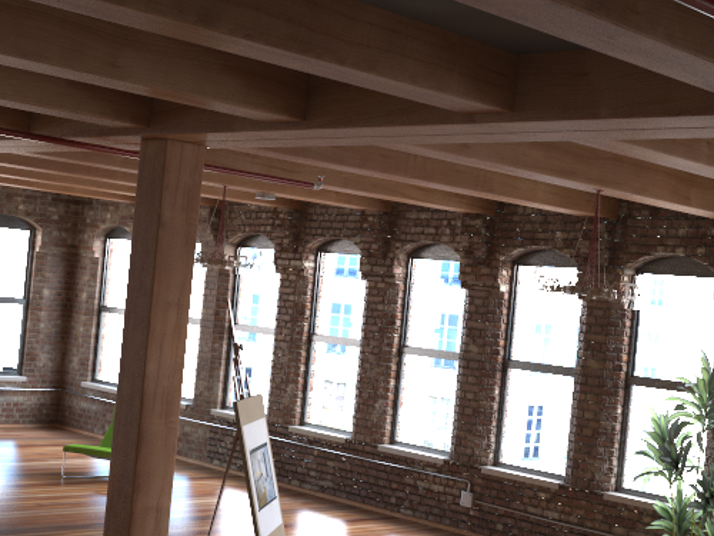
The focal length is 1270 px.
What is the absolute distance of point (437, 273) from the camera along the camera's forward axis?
1309 cm

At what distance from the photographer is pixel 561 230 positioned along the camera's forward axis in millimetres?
11638

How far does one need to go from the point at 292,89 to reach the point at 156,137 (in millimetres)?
1575

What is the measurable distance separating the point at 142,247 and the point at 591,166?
3014 millimetres

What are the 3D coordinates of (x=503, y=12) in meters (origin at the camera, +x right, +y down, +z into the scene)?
(0.44, -0.77, 3.81)

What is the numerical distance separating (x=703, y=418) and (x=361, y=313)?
5097mm

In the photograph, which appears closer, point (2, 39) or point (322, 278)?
point (2, 39)

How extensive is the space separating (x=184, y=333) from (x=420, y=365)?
5317mm

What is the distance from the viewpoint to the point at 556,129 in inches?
229

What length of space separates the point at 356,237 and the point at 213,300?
2.65 meters

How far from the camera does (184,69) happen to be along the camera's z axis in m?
6.29

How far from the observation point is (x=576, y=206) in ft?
35.3

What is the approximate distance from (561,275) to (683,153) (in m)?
1.96

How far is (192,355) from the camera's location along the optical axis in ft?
52.7

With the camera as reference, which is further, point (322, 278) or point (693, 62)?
point (322, 278)

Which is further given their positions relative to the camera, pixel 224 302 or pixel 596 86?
pixel 224 302

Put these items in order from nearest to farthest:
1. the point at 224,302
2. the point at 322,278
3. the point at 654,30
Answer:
the point at 654,30 < the point at 322,278 < the point at 224,302

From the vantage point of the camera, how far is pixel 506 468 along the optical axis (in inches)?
478

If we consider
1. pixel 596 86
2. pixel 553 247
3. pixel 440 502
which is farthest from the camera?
pixel 440 502

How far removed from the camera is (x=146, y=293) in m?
8.00

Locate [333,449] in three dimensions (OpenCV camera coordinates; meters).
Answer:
(-0.25, 1.97, 13.75)

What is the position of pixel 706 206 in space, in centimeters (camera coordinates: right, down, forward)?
(266, -47, 949)

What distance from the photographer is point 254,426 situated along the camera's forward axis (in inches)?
298
